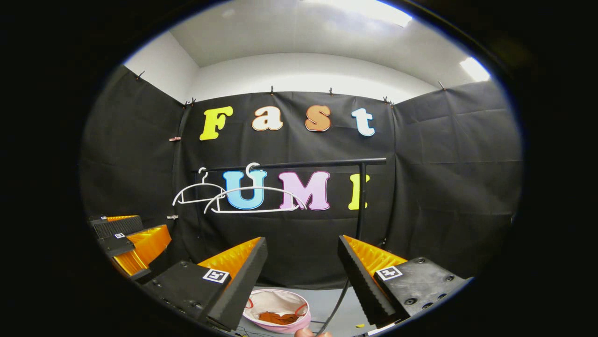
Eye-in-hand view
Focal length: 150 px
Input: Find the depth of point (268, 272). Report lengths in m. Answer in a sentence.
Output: Seen from the camera, point (268, 272) lies at a depth of 0.962 m.
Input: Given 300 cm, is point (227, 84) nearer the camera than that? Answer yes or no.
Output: Yes.
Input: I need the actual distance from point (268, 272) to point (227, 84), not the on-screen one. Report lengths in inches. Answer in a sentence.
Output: Point (227, 84) lies at a distance from point (268, 272) of about 86.9 in.
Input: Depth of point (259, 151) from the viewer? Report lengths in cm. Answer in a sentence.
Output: Measured from the camera, point (259, 151) is 103.2 cm away.
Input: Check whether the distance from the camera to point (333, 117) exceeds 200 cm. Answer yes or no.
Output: No.
